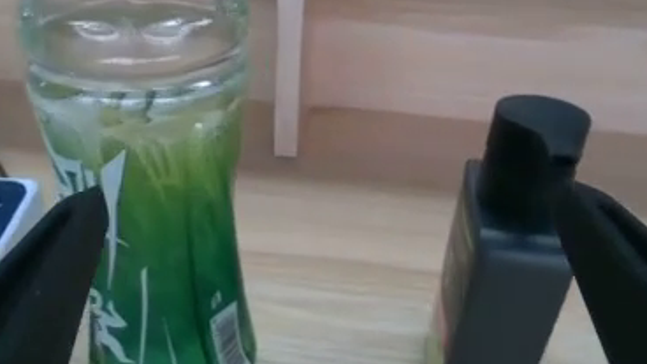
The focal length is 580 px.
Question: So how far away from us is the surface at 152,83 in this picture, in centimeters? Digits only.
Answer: 15.2

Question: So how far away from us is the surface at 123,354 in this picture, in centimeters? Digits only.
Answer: 20.3

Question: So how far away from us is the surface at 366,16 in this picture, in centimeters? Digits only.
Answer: 49.6

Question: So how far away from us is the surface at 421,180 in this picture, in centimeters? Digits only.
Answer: 42.8

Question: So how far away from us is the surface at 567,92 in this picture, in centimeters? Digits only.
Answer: 50.1

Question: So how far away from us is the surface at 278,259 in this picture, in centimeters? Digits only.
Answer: 34.3

